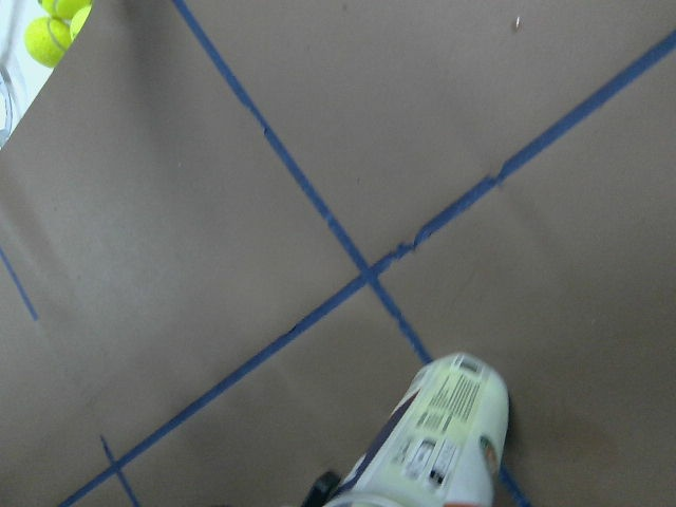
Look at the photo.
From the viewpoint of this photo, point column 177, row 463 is 53.3 cm away.
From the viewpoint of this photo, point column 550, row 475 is 37.2 cm away.
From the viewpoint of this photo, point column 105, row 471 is 58.5 cm away.
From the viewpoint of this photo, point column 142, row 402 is 54.8 cm away.
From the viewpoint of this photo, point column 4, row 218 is 61.9 cm away.
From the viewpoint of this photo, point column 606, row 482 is 35.6 cm away.
